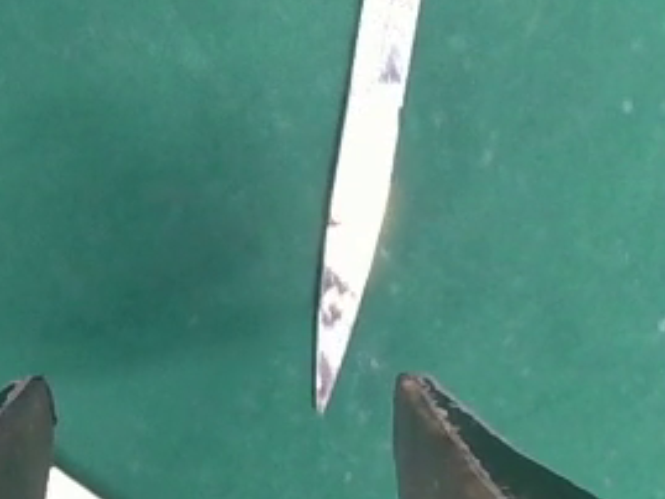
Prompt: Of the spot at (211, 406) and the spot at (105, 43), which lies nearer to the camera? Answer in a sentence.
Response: The spot at (105, 43) is closest.

